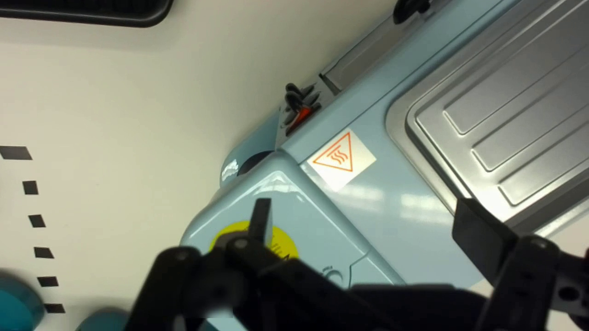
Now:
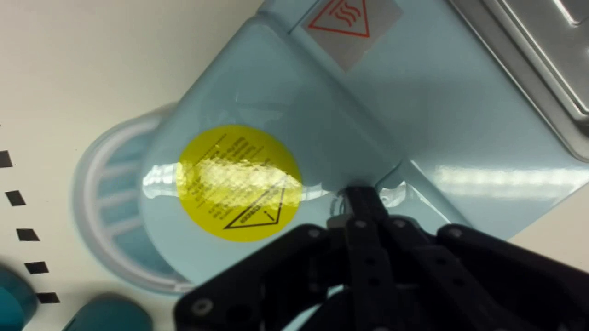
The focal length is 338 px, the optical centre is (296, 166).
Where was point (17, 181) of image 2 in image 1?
[41, 208]
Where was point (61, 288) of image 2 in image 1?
[68, 300]
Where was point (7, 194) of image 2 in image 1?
[30, 217]
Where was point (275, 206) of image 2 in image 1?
hidden
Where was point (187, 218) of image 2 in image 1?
hidden
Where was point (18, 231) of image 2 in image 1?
[35, 248]
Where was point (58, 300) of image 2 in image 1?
[63, 311]
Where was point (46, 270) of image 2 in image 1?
[56, 284]
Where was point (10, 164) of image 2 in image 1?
[36, 192]
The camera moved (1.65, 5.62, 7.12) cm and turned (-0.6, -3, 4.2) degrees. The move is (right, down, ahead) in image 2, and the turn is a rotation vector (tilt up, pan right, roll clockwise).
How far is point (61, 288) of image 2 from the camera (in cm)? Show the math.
Same point in image 1: (68, 300)
Lens distortion: small
With the camera's turn undone = (68, 300) rotated by (0.6, 3, -4.2) degrees = (104, 307)
Disparity in x = 104 - 61 = 43 px
Pixels from centre = 104 - 296 = -192 px
Depth = (focal length * move right - pixels from centre * move ahead) / disparity = (338 * 1.65 - (-192) * 7.12) / 43 = (557.7 - (-1367.04)) / 43 = 1924.74 / 43 = 44.8 cm
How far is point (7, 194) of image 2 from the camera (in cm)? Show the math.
Same point in image 1: (30, 217)
Lens distortion: small
With the camera's turn undone = (30, 217) rotated by (0.6, 3, -4.2) degrees = (62, 229)
Disparity in x = 62 - 7 = 55 px
Pixels from centre = 62 - 296 = -234 px
Depth = (focal length * move right - pixels from centre * move ahead) / disparity = (338 * 1.65 - (-234) * 7.12) / 55 = (557.7 - (-1666.08)) / 55 = 2223.78 / 55 = 40.4 cm
